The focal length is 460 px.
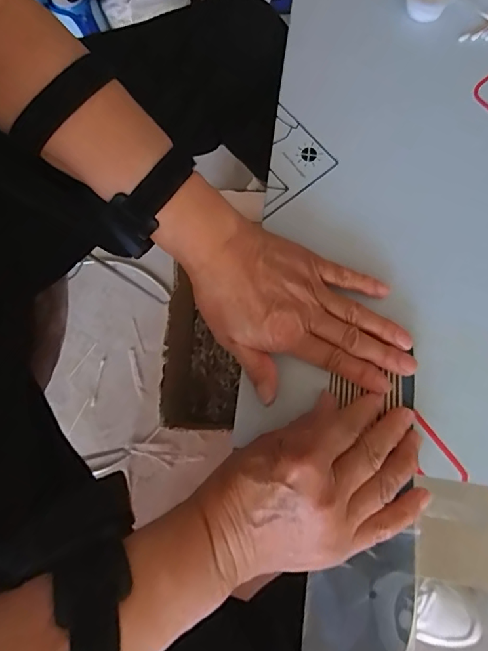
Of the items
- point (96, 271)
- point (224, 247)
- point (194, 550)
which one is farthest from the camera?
point (96, 271)

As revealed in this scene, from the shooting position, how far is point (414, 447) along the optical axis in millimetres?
332

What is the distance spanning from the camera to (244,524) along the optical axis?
0.301 meters

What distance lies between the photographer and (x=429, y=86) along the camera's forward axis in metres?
0.385

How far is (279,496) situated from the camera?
293mm

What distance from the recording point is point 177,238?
1.022ft

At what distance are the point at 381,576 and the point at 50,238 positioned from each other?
341mm

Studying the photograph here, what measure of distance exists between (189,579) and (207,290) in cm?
15.9

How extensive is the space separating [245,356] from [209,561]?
0.117 meters

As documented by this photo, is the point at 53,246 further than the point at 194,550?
Yes

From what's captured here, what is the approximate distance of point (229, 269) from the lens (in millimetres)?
324

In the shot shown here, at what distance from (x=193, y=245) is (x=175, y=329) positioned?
376mm

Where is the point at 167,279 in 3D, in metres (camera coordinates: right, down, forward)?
(-0.137, -0.097, 0.848)

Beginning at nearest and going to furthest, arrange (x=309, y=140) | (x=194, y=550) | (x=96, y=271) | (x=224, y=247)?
(x=194, y=550)
(x=224, y=247)
(x=309, y=140)
(x=96, y=271)

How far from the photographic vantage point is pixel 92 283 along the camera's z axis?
0.843 m

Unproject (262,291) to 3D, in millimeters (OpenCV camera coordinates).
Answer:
(14, -30, 334)

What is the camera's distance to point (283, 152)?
38.2 centimetres

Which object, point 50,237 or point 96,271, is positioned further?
point 96,271

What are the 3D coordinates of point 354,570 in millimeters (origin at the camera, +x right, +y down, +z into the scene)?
(71, 145, 340)

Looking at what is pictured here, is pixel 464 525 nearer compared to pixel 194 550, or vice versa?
pixel 194 550

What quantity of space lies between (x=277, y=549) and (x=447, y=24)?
44.1 cm

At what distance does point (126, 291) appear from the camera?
83.2cm

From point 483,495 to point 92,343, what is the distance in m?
0.674
